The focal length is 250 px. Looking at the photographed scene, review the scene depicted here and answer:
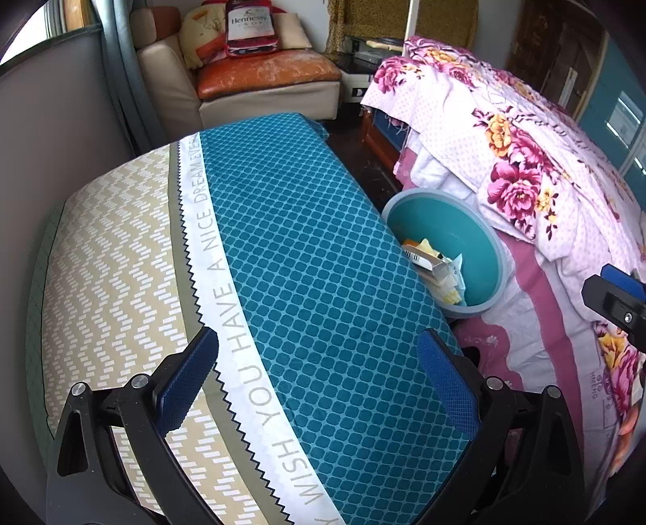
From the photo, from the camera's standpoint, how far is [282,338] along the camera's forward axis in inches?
8.30

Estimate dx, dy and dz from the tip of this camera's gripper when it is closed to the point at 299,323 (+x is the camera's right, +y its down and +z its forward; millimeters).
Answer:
(-15, 20, 88)

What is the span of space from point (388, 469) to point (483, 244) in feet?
1.298

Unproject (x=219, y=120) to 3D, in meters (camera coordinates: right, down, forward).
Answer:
(-0.415, -0.611, 0.882)

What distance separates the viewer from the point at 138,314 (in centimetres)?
21.2

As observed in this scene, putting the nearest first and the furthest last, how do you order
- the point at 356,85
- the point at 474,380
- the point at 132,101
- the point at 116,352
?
the point at 474,380 → the point at 116,352 → the point at 132,101 → the point at 356,85

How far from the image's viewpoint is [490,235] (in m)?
0.360

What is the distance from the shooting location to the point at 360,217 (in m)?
0.281

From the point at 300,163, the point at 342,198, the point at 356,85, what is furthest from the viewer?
the point at 356,85

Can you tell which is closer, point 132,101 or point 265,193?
point 265,193

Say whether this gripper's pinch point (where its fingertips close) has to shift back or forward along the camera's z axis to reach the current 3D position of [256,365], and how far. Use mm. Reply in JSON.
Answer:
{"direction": "forward", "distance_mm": 67}

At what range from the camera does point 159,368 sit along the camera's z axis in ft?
0.237

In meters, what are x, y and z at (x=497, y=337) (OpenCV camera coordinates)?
(0.428, 0.177, 0.455)

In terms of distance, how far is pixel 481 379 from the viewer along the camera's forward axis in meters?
0.067

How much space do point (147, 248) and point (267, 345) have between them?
0.633ft

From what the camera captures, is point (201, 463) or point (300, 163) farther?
point (300, 163)

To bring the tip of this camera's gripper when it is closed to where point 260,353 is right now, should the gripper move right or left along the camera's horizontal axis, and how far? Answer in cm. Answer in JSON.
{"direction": "left", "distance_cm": 4.9}

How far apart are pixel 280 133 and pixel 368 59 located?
4.741ft

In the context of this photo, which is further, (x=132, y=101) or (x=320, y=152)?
(x=132, y=101)

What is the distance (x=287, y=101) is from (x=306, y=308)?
3.336ft

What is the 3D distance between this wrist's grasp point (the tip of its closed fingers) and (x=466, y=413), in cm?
8.8

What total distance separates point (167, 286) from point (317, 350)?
0.169 metres

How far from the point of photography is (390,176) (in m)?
1.037

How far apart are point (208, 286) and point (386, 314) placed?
0.177 metres

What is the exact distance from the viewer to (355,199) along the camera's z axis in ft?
0.967

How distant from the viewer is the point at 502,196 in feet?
1.131

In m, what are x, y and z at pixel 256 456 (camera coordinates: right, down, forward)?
(-0.050, 0.162, 0.157)
